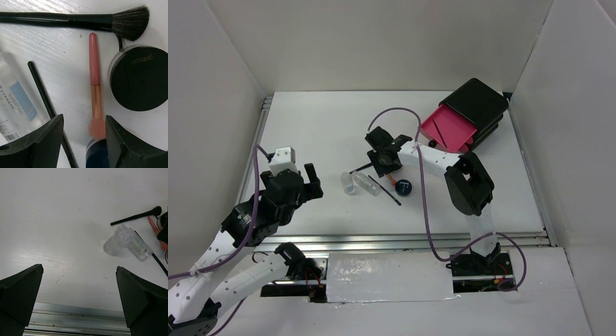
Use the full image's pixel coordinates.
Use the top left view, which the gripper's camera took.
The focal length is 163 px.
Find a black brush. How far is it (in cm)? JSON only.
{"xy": [49, 17], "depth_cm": 14.8}
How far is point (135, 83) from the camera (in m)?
0.152
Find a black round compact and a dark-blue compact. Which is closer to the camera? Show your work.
Black round compact: pixel (143, 78), depth ≈ 15.0 cm
Dark-blue compact: pixel (99, 165), depth ≈ 19.3 cm
Depths: 15.0 < 19.3
Closer to the camera: black round compact
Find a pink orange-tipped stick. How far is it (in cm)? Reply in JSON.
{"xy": [95, 89], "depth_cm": 17.6}
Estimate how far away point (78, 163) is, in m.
0.224
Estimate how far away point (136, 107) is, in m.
0.162
